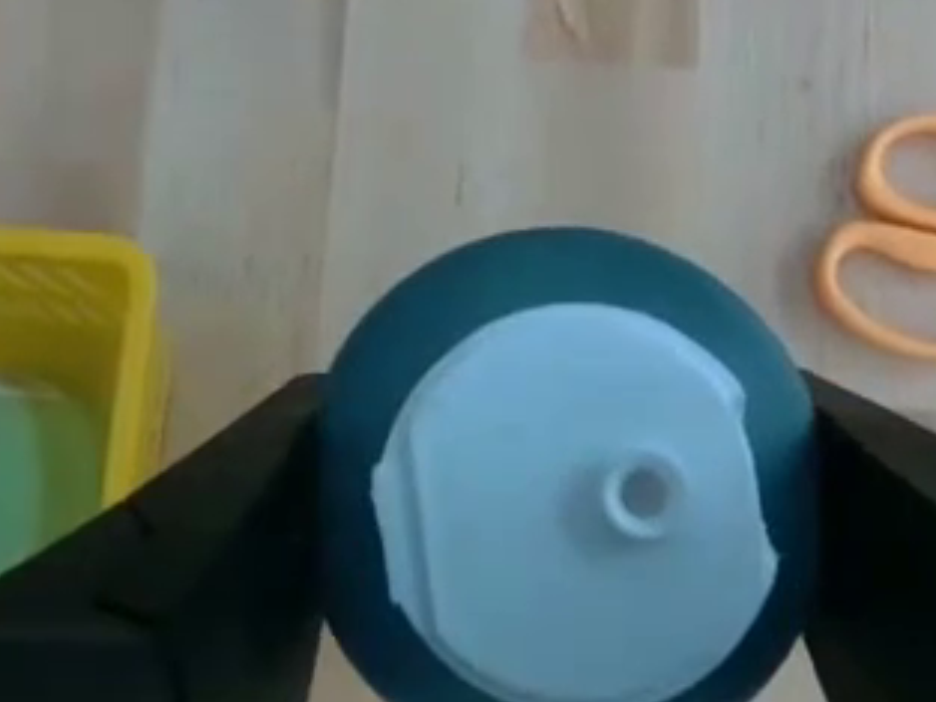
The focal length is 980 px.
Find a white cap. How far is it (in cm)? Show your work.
Position in the image: (581, 560)
Edges: (384, 549), (754, 476)
Apparent size = sqrt((754 - 384)^2 + (549 - 476)^2) = 377 px
Real size ≈ 2.7 cm
Distance from the camera = focal length * real size / apparent size = 980 * 2.7 / 377 = 7.0 cm
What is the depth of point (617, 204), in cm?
23.2
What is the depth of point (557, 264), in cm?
8.8
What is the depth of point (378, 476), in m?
0.073
